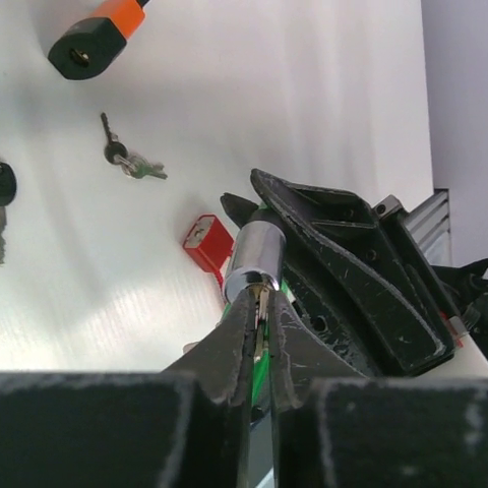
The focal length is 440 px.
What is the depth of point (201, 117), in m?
0.333
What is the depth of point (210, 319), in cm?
35.5
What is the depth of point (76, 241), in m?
0.264
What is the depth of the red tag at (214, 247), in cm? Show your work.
Actual size ≈ 3.4 cm
Endpoints: (196, 265), (229, 234)
Apparent size = √((229 - 196)² + (265 - 234)²) = 45 px
Depth = focal length × actual size / apparent size = 440 × 3.4 / 45 = 33.2 cm
